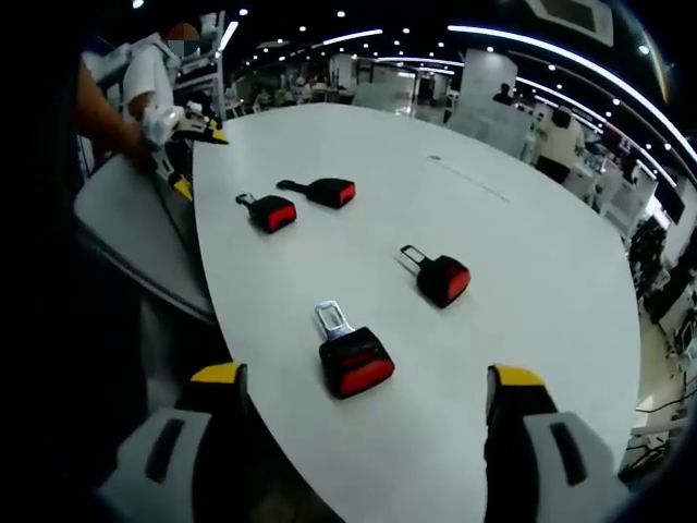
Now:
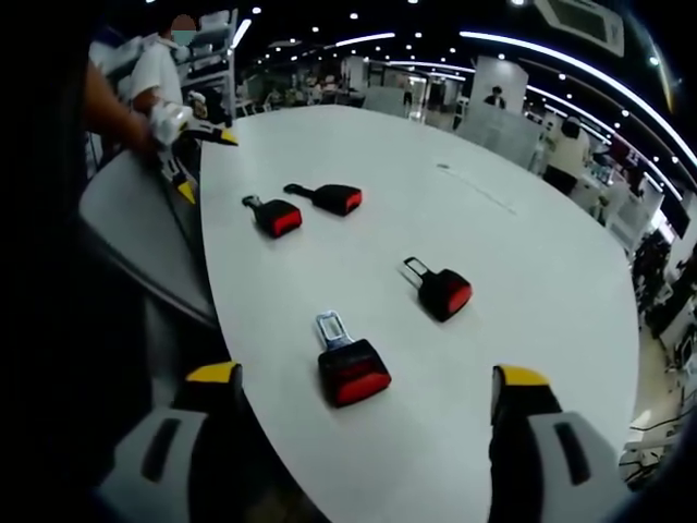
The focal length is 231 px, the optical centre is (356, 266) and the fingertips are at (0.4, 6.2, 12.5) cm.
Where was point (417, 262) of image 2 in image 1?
[414, 249]
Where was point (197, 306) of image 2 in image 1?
[194, 303]
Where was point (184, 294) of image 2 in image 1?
[180, 291]
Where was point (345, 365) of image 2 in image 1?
[347, 355]
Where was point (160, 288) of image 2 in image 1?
[157, 286]
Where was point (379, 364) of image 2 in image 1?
[382, 352]
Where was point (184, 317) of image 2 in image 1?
[181, 314]
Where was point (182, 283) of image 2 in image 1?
[178, 281]
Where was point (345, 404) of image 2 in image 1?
[349, 395]
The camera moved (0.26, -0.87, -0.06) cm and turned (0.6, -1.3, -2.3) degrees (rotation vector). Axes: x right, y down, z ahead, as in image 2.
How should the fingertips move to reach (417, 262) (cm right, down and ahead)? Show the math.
Match in image 1: (414, 249)
Lens distortion: small
Corrected for the turn = (414, 249) rotated by (-0.6, 1.3, 2.3) degrees = (420, 254)
Parallax in y = 254 - 262 = -8 px, too small to triangulate
Estimated depth ≈ 28.7 cm
Right of the camera ≈ 7.8 cm
Down from the camera ≈ -0.5 cm
Offset = (right, down, depth) - fingertips = (7.8, -0.5, 28.7) - (0.4, 6.2, 12.5) = (7.4, -6.7, 16.2) cm
Is that point where the fingertips would close? no
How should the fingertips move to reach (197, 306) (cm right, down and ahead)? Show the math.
Match in image 1: (194, 303)
Lens distortion: too large to triangulate
Estimated depth ≈ 20.7 cm
Right of the camera ≈ -17.4 cm
Down from the camera ≈ 4.4 cm
Offset = (right, down, depth) - fingertips = (-17.4, 4.4, 20.7) - (0.4, 6.2, 12.5) = (-17.8, -1.8, 8.2) cm
Is that point where the fingertips would close? no
